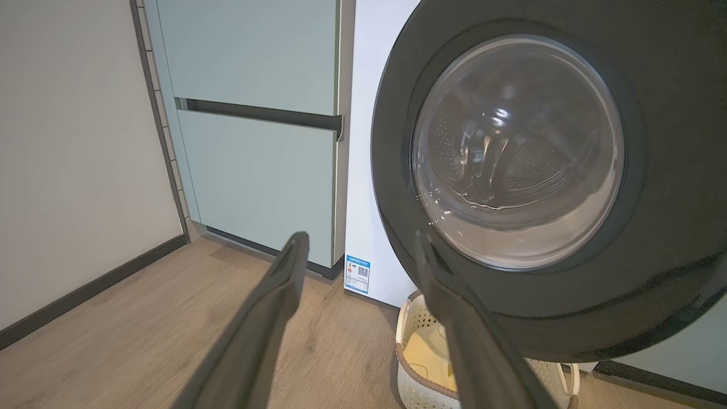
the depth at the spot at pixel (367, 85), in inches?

20.2 inches

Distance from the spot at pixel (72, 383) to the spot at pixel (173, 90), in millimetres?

719 millimetres

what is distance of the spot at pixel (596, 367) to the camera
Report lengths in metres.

0.582 metres

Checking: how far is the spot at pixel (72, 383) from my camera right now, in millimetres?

537 millimetres

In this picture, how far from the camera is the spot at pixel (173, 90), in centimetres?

73.6 centimetres

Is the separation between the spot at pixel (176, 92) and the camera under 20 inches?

no

